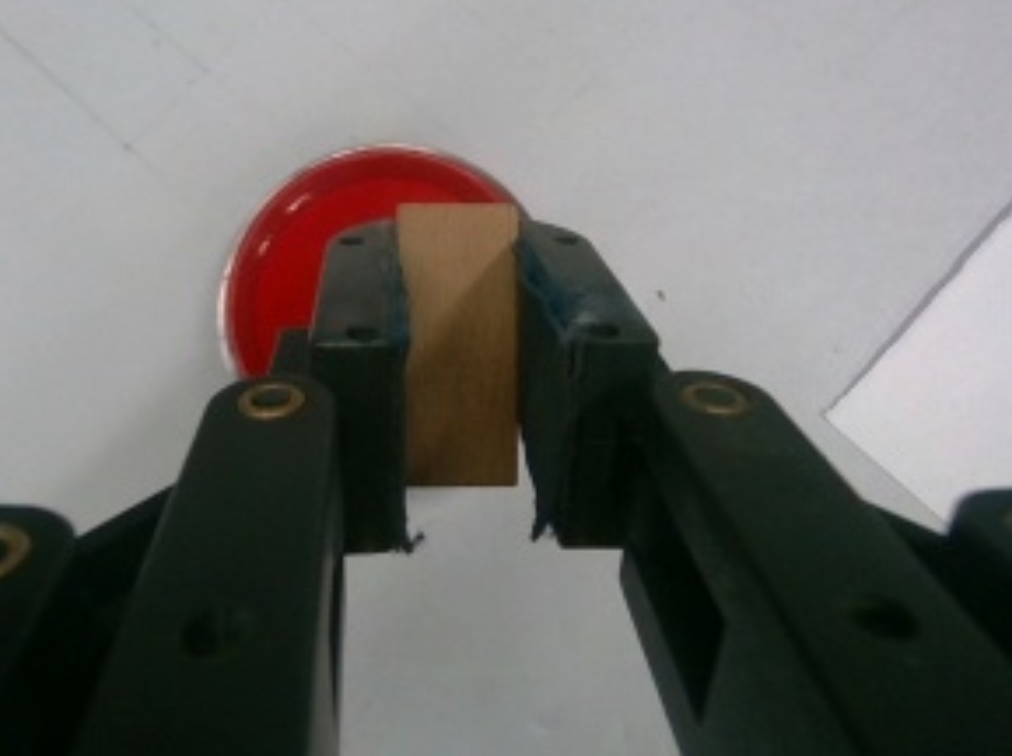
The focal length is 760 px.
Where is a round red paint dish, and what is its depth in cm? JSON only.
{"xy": [348, 190], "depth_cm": 18.7}
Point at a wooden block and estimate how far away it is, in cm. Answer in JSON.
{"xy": [456, 239], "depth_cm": 10.4}
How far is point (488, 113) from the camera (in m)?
0.20
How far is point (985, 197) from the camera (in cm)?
18.6
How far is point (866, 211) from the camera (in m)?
0.19
